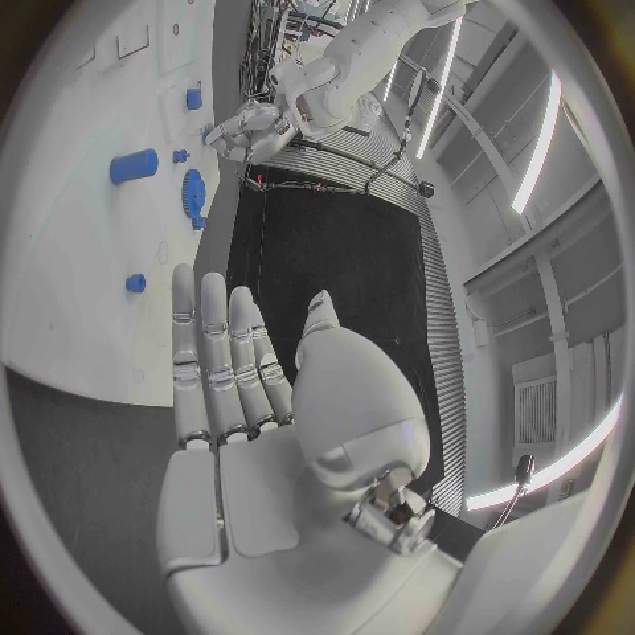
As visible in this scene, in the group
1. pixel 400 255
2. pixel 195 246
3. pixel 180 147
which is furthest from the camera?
pixel 400 255

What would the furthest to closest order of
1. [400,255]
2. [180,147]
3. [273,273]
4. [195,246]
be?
[400,255] > [273,273] > [195,246] > [180,147]

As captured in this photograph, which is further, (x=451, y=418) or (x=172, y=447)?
(x=451, y=418)

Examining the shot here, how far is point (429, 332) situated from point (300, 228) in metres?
1.099

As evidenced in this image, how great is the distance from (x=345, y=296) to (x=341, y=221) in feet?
1.229

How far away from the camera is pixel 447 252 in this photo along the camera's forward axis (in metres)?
1.700

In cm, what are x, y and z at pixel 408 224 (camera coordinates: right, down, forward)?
(76.0, -57.6, 119.4)

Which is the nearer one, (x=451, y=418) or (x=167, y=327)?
(x=167, y=327)

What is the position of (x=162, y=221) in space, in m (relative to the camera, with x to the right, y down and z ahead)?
(-0.178, -0.091, 0.158)

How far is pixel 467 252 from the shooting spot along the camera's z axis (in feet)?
5.844

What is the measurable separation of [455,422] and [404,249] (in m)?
1.268

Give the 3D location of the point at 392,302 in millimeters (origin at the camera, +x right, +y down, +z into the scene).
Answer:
(498, -69, 1018)

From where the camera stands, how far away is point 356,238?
100.4 cm

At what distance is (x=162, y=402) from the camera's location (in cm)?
17.3

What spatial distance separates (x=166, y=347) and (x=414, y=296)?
128.3 cm

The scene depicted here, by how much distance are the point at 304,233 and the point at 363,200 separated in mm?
498

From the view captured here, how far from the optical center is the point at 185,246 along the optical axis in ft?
0.753

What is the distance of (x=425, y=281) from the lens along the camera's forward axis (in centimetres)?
115.4

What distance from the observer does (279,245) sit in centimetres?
86.4

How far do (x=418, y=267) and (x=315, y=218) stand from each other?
810mm

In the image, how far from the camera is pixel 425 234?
1436 mm

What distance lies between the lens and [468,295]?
1.658 m
